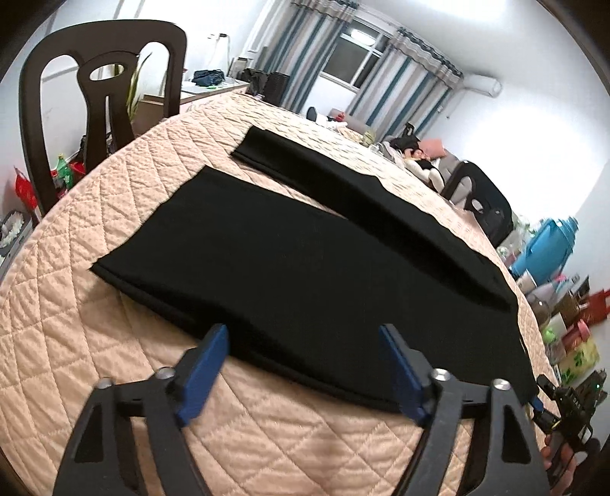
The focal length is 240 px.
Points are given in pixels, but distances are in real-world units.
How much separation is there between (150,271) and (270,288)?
0.086 metres

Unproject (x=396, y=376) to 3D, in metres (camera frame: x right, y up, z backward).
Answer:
(0.040, -0.048, -0.085)

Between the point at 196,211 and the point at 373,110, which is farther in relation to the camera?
the point at 373,110

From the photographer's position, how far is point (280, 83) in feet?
9.606

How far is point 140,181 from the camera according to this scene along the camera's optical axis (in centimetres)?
18.3

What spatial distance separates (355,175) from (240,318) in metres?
0.281

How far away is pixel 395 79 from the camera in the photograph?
9.557 feet

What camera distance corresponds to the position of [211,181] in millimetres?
221

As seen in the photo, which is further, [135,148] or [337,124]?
[337,124]

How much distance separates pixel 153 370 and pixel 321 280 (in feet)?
0.465

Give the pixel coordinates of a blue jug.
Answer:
[545, 244]

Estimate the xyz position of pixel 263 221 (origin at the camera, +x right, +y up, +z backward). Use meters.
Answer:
(-0.034, 0.037, -0.209)

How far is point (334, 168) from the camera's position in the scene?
301mm

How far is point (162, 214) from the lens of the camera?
0.170 meters

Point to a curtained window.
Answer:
(355, 53)

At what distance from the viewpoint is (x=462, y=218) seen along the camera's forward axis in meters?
0.662

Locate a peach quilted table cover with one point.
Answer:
(95, 343)

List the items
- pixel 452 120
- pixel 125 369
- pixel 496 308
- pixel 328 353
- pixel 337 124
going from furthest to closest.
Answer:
pixel 452 120 → pixel 337 124 → pixel 496 308 → pixel 328 353 → pixel 125 369

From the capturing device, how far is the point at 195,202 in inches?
7.58

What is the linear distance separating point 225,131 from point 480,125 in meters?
3.834
